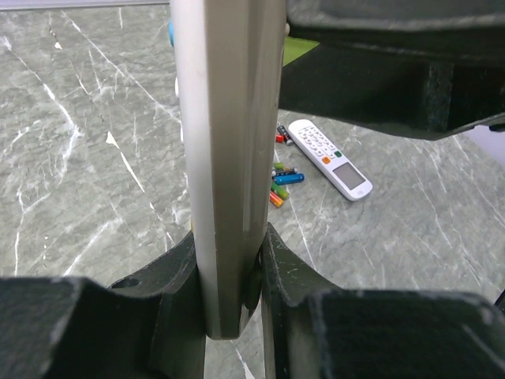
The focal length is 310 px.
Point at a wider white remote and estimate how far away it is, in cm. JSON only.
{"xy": [314, 144], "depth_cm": 43.5}
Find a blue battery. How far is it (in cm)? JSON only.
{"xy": [286, 179], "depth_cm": 40.0}
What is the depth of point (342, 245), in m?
0.38
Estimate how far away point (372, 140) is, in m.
0.51
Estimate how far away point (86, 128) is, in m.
0.37
